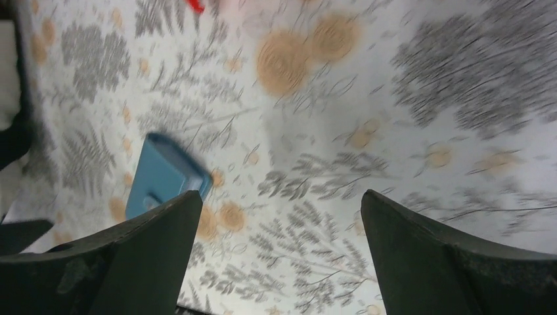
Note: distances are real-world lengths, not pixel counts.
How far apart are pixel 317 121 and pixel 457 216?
0.106 meters

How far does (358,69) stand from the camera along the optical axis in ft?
0.588

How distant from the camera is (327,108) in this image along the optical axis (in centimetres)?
19.5

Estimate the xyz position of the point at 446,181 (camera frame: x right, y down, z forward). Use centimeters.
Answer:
(9.9, 1.2, 16.9)

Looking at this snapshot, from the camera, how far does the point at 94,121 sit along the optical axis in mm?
340

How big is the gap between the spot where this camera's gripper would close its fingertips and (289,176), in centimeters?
7.3

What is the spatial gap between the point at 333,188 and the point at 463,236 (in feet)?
0.403

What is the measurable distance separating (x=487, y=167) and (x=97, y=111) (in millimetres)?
380

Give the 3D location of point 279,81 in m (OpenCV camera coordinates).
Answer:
(-0.001, -0.058, 0.208)

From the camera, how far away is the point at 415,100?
0.167 m

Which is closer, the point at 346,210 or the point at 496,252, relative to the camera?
the point at 496,252

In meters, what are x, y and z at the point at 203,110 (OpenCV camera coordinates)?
(-0.068, -0.044, 0.250)

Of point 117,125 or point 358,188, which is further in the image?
point 117,125

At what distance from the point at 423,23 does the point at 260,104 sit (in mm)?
119

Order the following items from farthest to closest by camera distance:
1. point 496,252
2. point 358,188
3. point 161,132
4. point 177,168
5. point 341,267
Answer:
1. point 161,132
2. point 177,168
3. point 341,267
4. point 358,188
5. point 496,252

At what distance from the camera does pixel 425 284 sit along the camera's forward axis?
8.2 cm

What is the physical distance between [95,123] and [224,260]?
0.229m

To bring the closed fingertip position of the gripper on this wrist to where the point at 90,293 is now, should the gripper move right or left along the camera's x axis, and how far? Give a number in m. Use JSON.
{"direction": "left", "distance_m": 0.043}

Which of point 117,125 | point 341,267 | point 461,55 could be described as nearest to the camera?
point 461,55

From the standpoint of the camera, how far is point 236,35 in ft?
0.713

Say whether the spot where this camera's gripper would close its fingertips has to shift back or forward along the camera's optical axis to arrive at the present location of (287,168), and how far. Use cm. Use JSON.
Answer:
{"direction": "forward", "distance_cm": 7.2}

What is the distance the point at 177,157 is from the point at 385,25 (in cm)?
19.9

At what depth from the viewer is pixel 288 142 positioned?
0.215m

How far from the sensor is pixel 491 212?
6.33 inches

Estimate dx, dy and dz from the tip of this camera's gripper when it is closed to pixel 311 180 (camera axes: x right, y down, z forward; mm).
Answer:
(24, -3, 64)

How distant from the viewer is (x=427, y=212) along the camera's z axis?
177 mm

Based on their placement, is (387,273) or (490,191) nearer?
(387,273)
